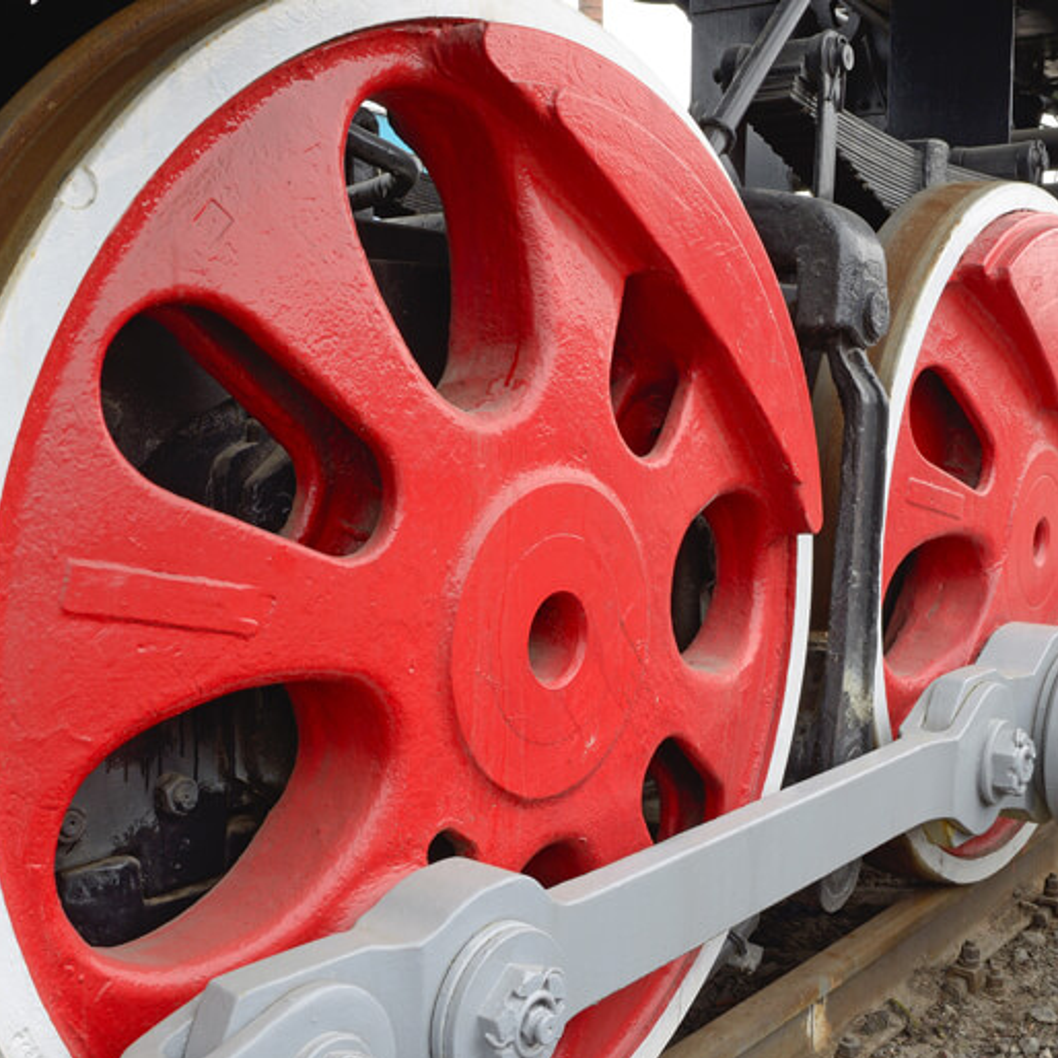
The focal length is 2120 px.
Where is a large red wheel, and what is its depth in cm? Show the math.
Position in the image: (997, 457)
Edges: (972, 877), (1015, 186)
Apparent size = √((1015 − 972)² + (877 − 186)²) = 692 px
Real size ≈ 126.9 cm
Depth = focal length × real size ÷ apparent size = 2120 × 126.9 ÷ 692 = 388.8 cm
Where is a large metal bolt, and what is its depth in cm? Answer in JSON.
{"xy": [523, 1021], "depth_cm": 248.3}
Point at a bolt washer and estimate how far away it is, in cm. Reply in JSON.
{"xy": [499, 1015], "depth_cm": 246.2}
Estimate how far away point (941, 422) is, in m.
3.944
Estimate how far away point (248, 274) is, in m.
2.366
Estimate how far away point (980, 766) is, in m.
3.462
